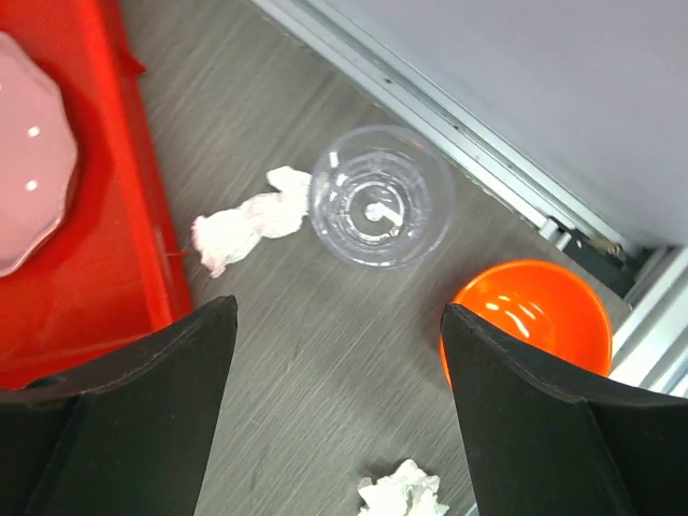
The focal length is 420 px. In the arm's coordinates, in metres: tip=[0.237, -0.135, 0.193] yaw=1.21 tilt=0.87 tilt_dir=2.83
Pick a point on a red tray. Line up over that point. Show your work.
Red tray: pixel (103, 285)
Going straight down, the gripper lands at: (354, 280)
Error right in the picture ≈ -0.197 m
Error up in the picture ≈ -0.007 m
Picture right, in the arm's axes = (cos(yaw), sin(yaw)) = (cos(1.21), sin(1.21)) = (0.353, 0.936)
Picture up, in the arm's axes = (-sin(yaw), cos(yaw)) = (-0.936, 0.353)
Move = error right × picture right + error up × picture up = -0.197 × (0.353, 0.936) + (-0.007) × (-0.936, 0.353) = (-0.063, -0.187) m
Target = tip + move = (0.237, -0.135) + (-0.063, -0.187) = (0.174, -0.322) m
Length of the move = √((-0.063)² + (-0.187)²) = 0.197 m
Lined up before moving (within 0.02 m)? 0.197 ≥ 0.02, so no
